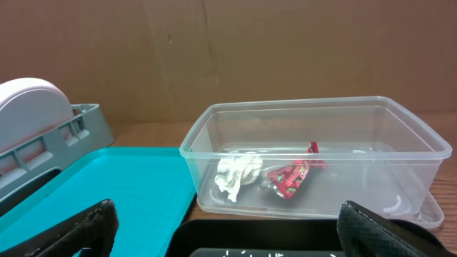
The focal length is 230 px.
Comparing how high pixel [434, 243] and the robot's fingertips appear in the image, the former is lower.
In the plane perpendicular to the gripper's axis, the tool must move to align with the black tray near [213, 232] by 16 mm to the left and 160 mm down.
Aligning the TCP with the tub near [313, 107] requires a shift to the right.
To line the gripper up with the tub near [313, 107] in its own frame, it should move 156 mm to the right and 70 mm down.
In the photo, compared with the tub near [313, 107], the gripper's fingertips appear lower.
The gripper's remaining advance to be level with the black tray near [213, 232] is 130 mm.
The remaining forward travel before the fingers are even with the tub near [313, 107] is 327 mm.
